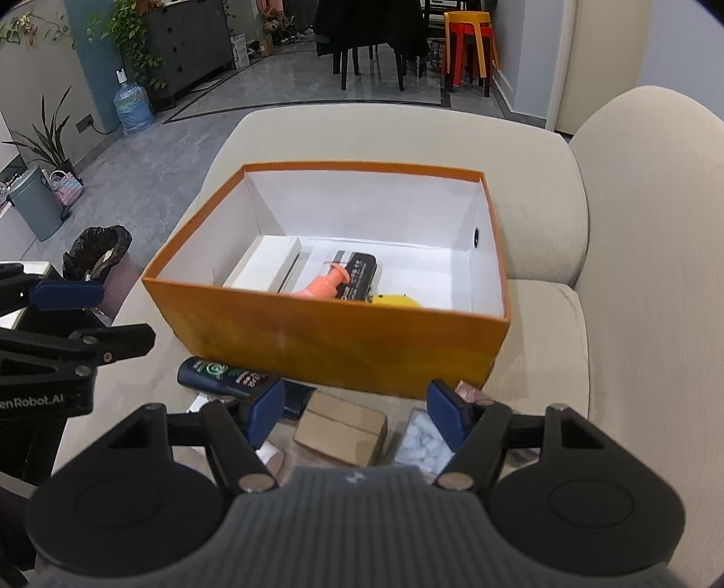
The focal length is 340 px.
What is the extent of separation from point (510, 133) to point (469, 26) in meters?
1.711

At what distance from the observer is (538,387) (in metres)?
0.295

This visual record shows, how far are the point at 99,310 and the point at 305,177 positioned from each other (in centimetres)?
74.5

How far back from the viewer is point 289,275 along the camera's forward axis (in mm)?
382

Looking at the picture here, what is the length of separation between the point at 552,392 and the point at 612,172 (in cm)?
30.3

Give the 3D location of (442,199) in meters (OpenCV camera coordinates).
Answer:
(0.091, -0.119, 0.355)

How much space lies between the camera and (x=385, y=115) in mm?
475

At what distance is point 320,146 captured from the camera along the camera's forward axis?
0.458 meters

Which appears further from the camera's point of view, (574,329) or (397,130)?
(397,130)

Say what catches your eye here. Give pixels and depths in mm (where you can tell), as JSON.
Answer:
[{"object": "small cardboard box", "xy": [340, 428], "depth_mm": 219}, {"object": "white box", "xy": [267, 267], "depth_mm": 358}, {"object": "orange box", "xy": [344, 344], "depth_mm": 239}, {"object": "black-lined bin", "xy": [95, 251], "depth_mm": 768}, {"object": "pink bottle", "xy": [324, 285], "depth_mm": 304}, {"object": "yellow tape measure", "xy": [394, 300]}]

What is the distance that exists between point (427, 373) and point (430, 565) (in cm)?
21.7

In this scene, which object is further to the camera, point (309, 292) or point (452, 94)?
point (452, 94)

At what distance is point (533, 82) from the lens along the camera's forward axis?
1.273m

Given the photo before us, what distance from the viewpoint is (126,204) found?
4.183 feet

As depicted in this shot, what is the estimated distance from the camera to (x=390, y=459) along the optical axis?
253 mm

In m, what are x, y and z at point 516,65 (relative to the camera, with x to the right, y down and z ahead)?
(0.800, -1.228, 1.268)

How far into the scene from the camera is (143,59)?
1.637m

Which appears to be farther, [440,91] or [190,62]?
[190,62]
